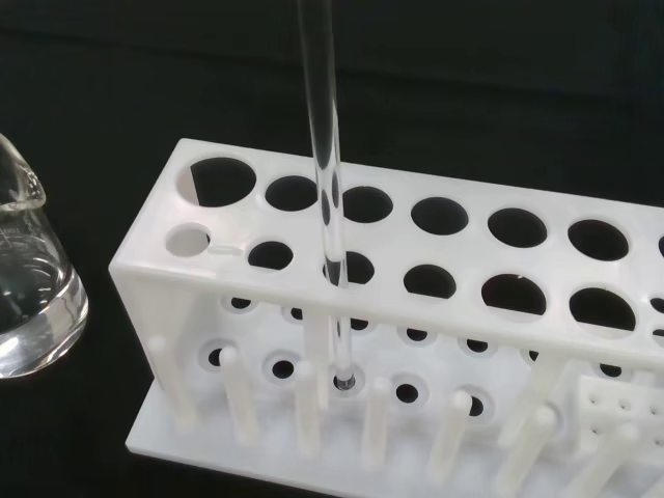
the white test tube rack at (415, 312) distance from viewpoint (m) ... 0.209
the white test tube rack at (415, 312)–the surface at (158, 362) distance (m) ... 0.094
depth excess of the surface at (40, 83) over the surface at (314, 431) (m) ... 0.187
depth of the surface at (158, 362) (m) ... 0.229
